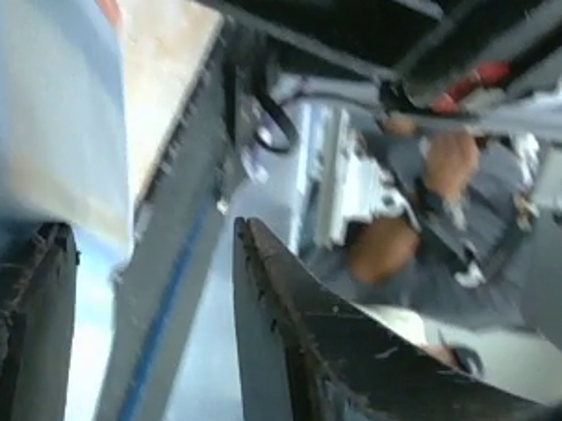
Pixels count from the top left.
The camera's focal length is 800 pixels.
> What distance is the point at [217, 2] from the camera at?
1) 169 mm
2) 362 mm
1
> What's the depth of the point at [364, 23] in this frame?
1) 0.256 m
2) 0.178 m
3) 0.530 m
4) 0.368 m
2
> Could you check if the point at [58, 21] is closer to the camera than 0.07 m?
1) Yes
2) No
2
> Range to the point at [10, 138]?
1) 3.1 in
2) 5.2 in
2
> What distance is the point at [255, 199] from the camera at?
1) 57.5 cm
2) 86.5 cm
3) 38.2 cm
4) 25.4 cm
1
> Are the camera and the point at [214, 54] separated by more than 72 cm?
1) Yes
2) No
2
